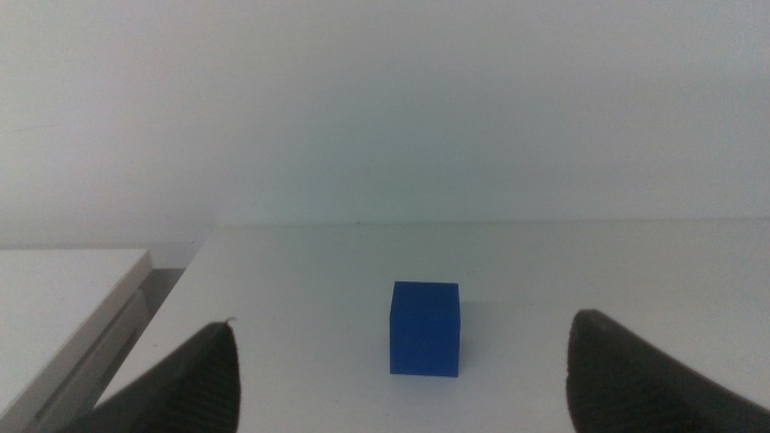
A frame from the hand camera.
<question>How far are you from the blue cube at <426, 301>? Measure from the fingertips. I need it in millimetres.</question>
<answer>The gap is 284 mm.</answer>
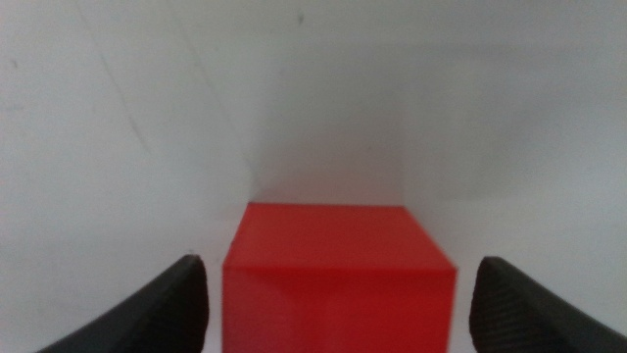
<question>How far are you from the red cube at <338, 276>? Measure from the fingertips. I need it in millimetres.</question>
<answer>The gap is 23 mm.</answer>
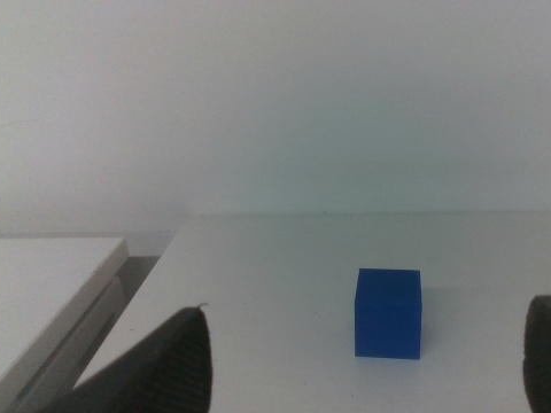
<question>How far are you from the blue cube at <389, 287>? Measure from the fingertips. I need it in millimetres.</question>
<answer>The gap is 285 mm.</answer>
